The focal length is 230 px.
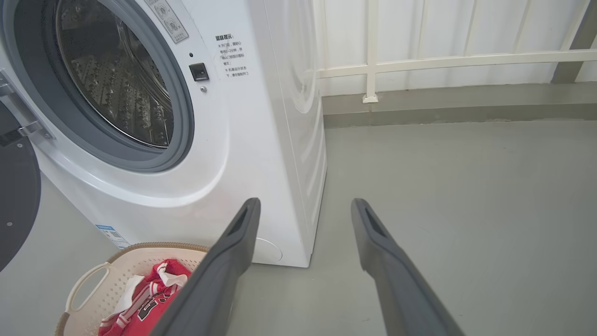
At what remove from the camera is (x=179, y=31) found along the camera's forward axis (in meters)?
0.262

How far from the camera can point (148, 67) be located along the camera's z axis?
59.9 cm

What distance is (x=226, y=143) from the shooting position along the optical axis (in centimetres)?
33.1

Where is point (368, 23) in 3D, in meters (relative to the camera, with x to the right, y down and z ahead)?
(0.259, -0.534, 0.847)

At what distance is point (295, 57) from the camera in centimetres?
38.3

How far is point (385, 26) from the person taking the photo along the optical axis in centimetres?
86.4

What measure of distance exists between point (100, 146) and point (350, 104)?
0.857 m

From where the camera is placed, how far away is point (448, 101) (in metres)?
0.909

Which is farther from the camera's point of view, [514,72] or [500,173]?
[514,72]

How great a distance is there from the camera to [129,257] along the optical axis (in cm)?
48.5

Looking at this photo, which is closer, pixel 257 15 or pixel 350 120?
pixel 257 15

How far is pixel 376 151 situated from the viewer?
2.741 feet

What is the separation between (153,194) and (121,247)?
1.051 ft

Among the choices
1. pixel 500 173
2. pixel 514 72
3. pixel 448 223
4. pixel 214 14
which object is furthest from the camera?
pixel 514 72

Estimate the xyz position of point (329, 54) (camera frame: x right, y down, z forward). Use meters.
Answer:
(0.125, -0.457, 0.938)

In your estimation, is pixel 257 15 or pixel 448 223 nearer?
pixel 257 15

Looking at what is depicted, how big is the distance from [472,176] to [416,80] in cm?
53.1

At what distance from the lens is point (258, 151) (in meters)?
0.324

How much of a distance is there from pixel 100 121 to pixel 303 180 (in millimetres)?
431

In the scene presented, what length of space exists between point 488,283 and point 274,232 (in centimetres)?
42.4

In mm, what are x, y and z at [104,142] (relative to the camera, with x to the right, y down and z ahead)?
(-379, -46, 430)

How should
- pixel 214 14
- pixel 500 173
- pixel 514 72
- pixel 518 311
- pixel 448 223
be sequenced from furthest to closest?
pixel 514 72, pixel 500 173, pixel 448 223, pixel 518 311, pixel 214 14

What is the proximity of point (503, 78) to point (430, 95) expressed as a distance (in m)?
0.315
